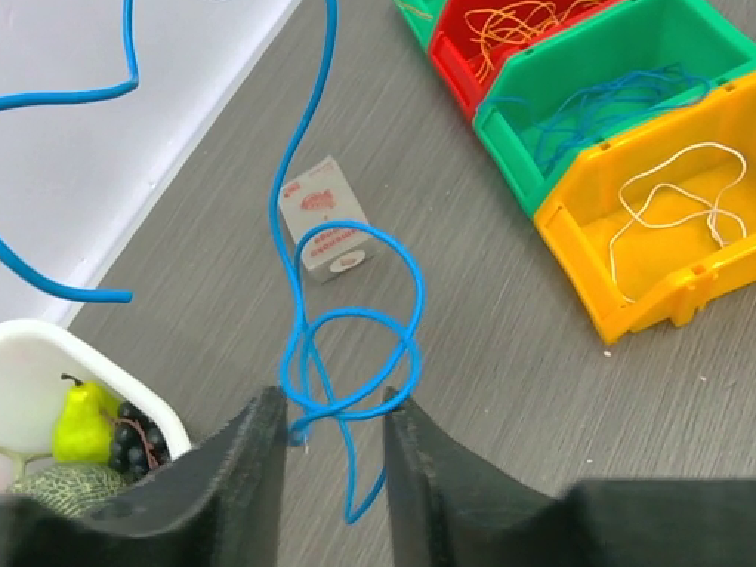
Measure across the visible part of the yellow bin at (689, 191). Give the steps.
Physical size ~ 12.6 cm
Edge pixels: (657, 119), (734, 288)
Size in pixels = sqrt((734 - 657)**2 + (288 - 119)**2) = 186 px
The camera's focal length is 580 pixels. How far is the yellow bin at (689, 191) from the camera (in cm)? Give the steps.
Distance = focal length * physical size / size in pixels = 580 * 12.6 / 186 = 39.3 cm
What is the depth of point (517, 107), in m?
0.500
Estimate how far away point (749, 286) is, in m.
0.405
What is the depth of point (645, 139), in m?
0.396
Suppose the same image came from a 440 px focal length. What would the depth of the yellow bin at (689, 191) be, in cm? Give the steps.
Distance = focal length * physical size / size in pixels = 440 * 12.6 / 186 = 29.8 cm
